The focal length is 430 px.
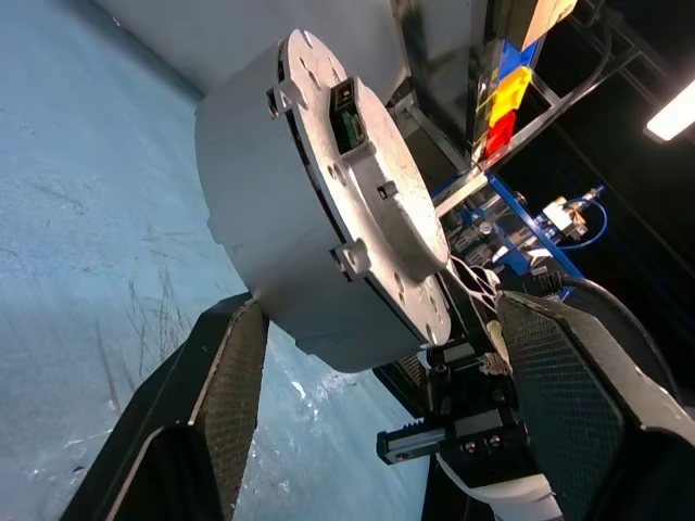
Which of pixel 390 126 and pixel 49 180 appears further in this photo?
pixel 49 180

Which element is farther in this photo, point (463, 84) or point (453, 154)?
point (453, 154)

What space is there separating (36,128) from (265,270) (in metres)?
0.248

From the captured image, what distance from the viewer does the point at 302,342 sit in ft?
0.322

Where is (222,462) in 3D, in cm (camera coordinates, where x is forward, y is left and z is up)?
(6.8, 2.0, -3.2)

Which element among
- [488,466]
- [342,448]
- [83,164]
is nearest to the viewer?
[488,466]

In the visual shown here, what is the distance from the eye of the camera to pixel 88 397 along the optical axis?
164mm

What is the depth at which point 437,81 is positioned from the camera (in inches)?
38.18

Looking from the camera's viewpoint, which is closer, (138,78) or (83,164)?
(83,164)

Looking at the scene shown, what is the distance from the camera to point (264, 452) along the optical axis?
9.18 inches

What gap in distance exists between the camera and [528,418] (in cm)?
9.1

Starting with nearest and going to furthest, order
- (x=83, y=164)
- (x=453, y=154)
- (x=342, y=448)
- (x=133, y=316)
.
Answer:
(x=133, y=316) < (x=83, y=164) < (x=342, y=448) < (x=453, y=154)

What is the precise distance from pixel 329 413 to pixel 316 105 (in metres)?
0.285

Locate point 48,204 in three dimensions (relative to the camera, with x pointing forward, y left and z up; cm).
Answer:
(21.7, 15.3, 3.1)

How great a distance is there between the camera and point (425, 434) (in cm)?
17.5

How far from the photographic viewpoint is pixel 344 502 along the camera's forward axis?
27.0 centimetres

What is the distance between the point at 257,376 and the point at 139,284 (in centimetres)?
17.6

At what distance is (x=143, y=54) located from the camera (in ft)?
1.791

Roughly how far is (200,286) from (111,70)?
27.0 centimetres

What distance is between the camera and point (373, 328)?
9.3 centimetres

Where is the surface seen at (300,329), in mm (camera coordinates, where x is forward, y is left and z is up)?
(95, 10, -14)

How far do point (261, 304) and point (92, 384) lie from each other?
0.120 meters

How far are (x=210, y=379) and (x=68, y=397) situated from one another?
12.6cm
